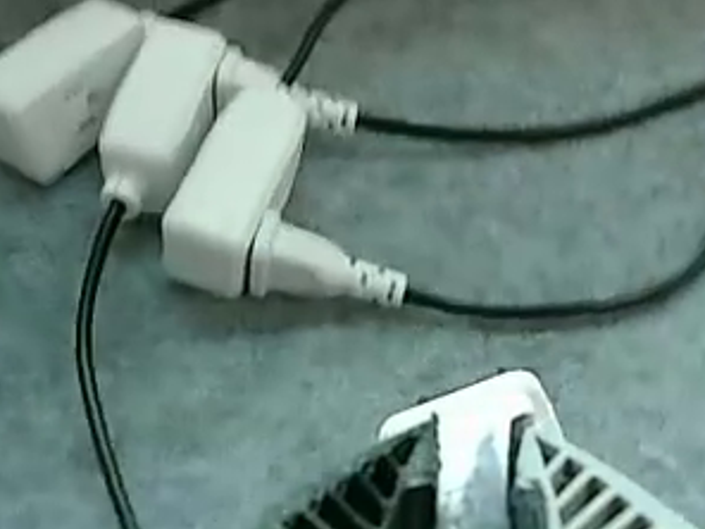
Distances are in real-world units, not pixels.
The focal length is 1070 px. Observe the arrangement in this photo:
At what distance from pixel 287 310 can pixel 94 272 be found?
1.86 inches

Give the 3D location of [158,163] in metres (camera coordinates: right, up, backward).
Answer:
(-0.047, 0.025, -0.275)

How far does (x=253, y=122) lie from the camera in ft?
0.912

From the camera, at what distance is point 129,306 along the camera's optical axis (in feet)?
0.909

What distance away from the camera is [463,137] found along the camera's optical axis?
0.316 m

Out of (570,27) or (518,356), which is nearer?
(518,356)

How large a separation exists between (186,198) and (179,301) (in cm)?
3.1

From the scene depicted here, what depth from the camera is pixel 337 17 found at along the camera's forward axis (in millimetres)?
352

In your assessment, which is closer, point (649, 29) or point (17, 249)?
point (17, 249)

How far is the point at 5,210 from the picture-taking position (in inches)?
11.61

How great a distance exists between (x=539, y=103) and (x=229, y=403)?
139mm

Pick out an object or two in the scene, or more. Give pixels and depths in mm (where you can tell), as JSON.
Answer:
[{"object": "plug", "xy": [484, 411]}, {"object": "sockets", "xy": [234, 184], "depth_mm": 266}]

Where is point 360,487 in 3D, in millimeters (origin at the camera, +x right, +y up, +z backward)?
(1, -24, -115)

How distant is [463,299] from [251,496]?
0.077 m

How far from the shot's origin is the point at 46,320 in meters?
0.273

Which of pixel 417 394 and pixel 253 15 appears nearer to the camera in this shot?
pixel 417 394

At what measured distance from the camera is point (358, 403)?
261mm

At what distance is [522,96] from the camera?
332 mm
